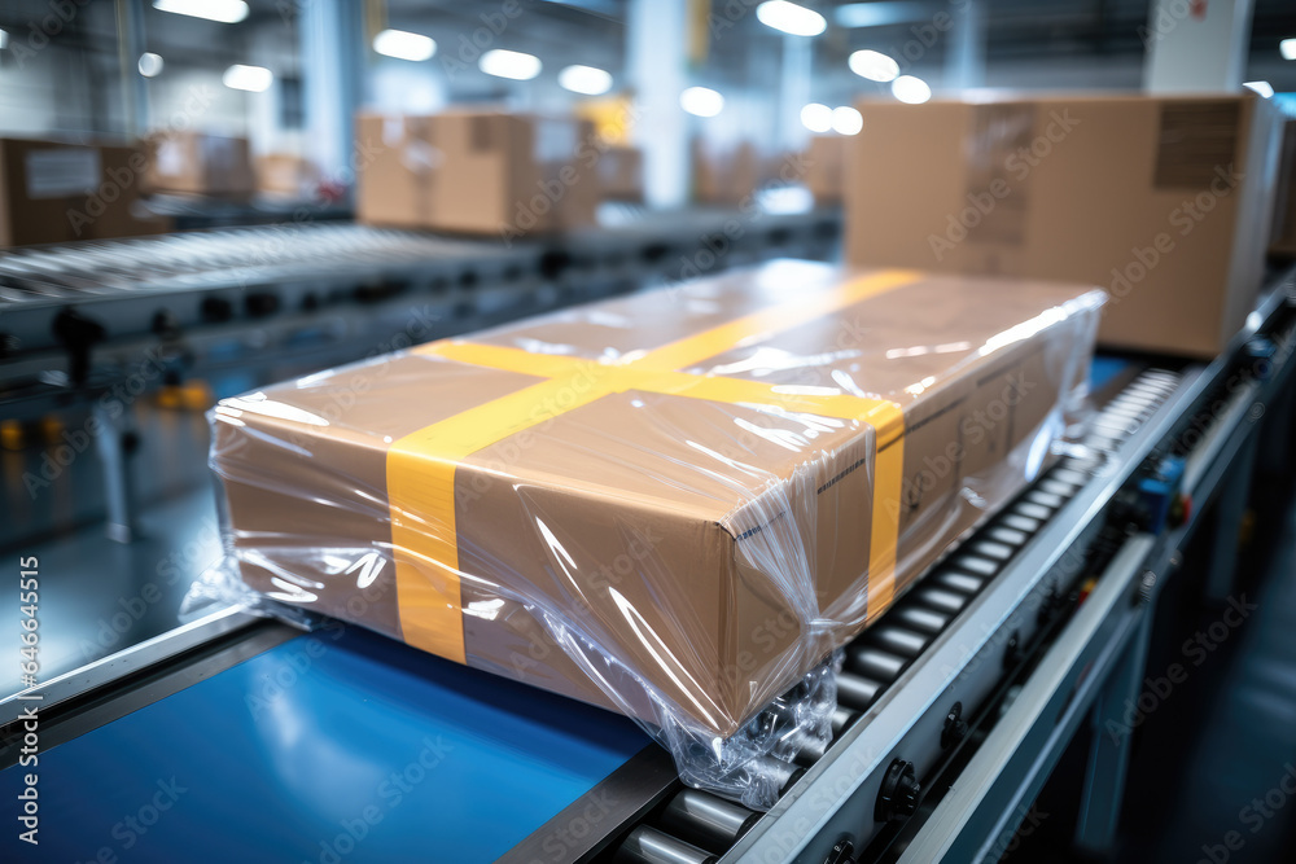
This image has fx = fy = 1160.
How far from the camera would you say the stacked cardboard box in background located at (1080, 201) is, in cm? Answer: 150.3 centimetres
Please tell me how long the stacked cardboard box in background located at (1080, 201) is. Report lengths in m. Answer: 0.551 metres
